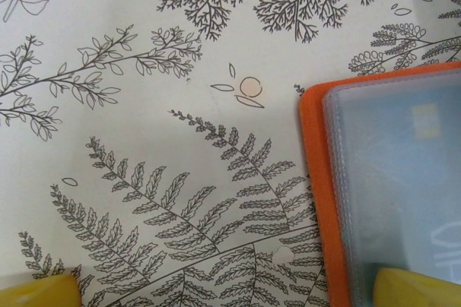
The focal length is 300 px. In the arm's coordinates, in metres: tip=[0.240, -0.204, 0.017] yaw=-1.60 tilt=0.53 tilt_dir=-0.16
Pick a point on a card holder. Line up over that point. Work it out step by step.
Card holder: at (377, 193)
Where the gripper would land: (224, 282)
Error right in the picture ~ 0.046 m
Error up in the picture ~ 0.028 m
Picture right, in the arm's axes = (cos(yaw), sin(yaw)) = (cos(-1.60), sin(-1.60)) = (-0.029, -1.000)
Picture up, in the arm's axes = (-sin(yaw), cos(yaw)) = (1.000, -0.029)
Move = error right * picture right + error up * picture up = 0.046 * (-0.029, -1.000) + 0.028 * (1.000, -0.029) = (0.027, -0.047) m
Goal = tip + move = (0.240, -0.204) + (0.027, -0.047) = (0.267, -0.251) m
Length of the move = sqrt(0.027**2 + (-0.047)**2) = 0.054 m
Lined up before the move (within 0.02 m)? 0.054 >= 0.02, so no
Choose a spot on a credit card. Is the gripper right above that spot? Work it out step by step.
Credit card: at (423, 178)
Where the gripper would land: (224, 282)
Error right in the picture ~ 0.061 m
Error up in the picture ~ 0.033 m
Picture right, in the arm's axes = (cos(yaw), sin(yaw)) = (cos(-1.60), sin(-1.60)) = (-0.029, -1.000)
Picture up, in the arm's axes = (-sin(yaw), cos(yaw)) = (1.000, -0.029)
Move = error right * picture right + error up * picture up = 0.061 * (-0.029, -1.000) + 0.033 * (1.000, -0.029) = (0.031, -0.062) m
Goal = tip + move = (0.240, -0.204) + (0.031, -0.062) = (0.271, -0.266) m
Length of the move = sqrt(0.031**2 + (-0.062)**2) = 0.069 m
Lined up (within 0.02 m)? 0.069 >= 0.02, so no
